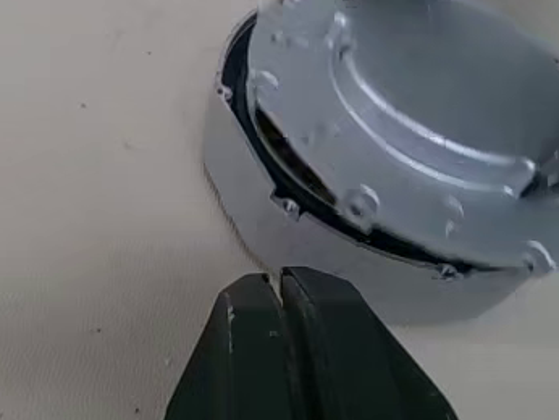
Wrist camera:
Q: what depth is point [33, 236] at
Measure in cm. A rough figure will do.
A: 14
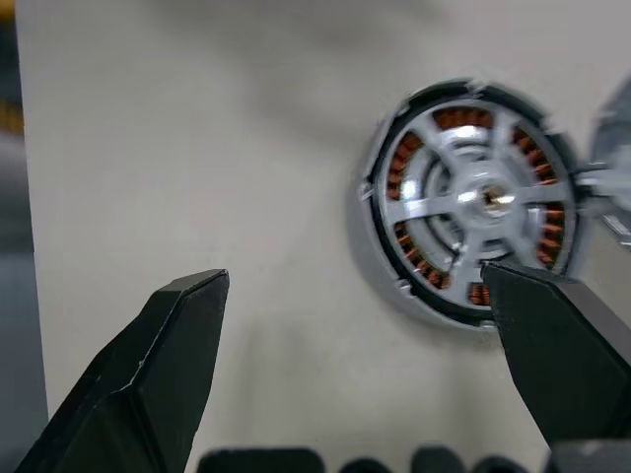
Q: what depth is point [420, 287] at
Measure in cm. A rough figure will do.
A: 15
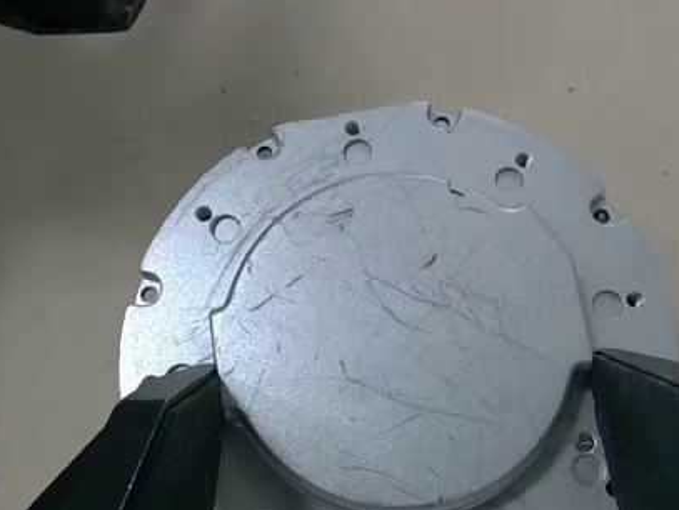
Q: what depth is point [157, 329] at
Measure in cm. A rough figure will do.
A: 11
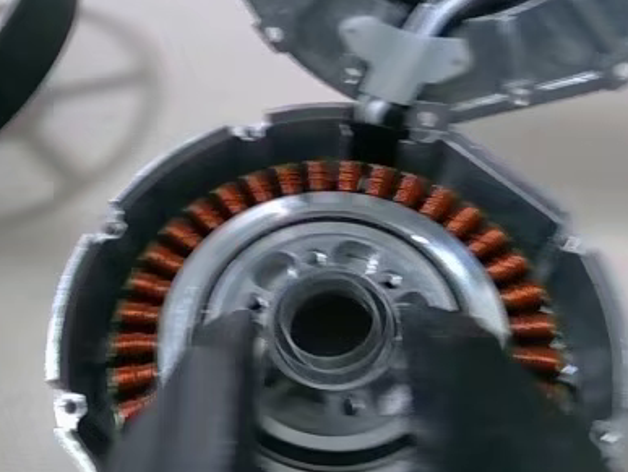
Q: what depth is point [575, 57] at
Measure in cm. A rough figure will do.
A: 11
